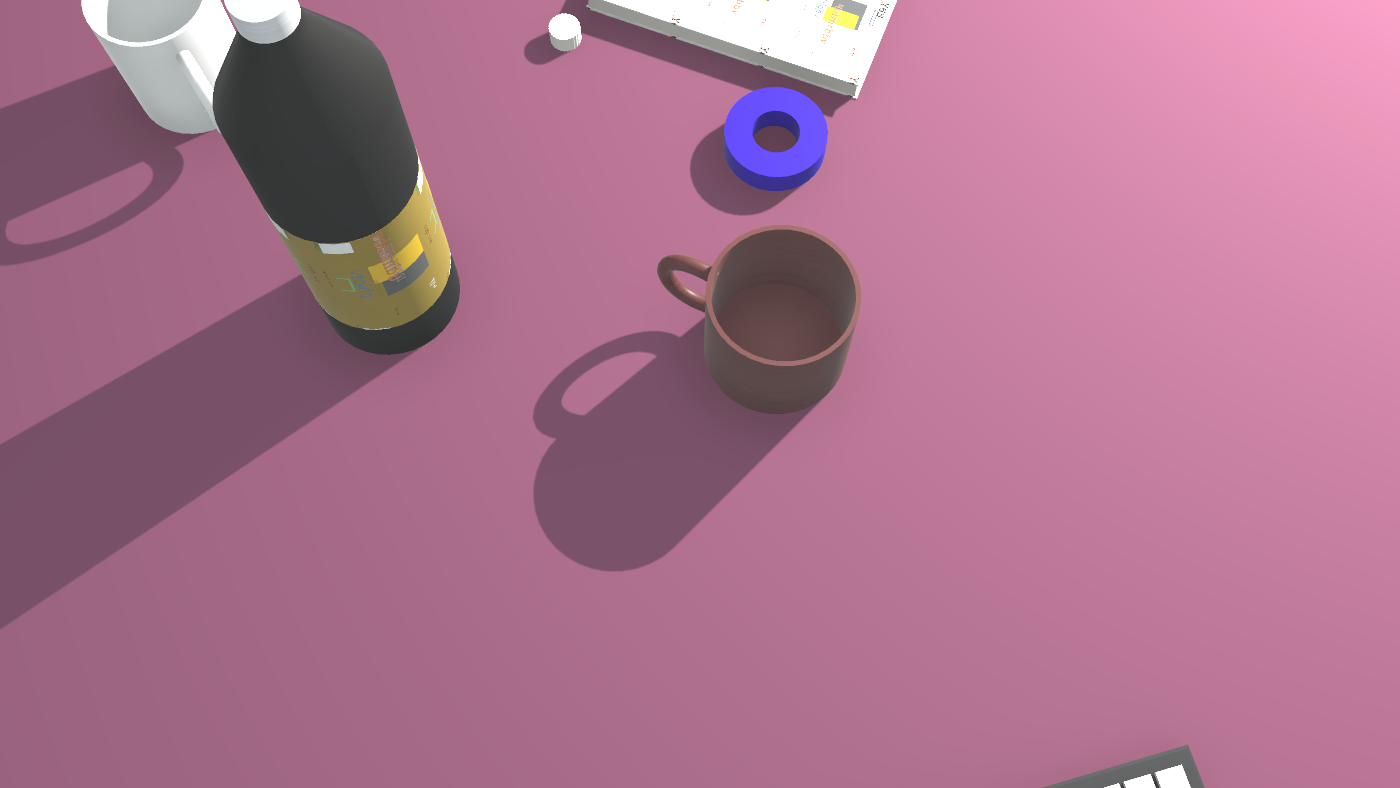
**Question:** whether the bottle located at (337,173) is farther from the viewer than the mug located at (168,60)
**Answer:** No

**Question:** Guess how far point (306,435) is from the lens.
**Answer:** 34.8 inches

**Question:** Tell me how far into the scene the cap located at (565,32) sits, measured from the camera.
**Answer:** 38.5 inches

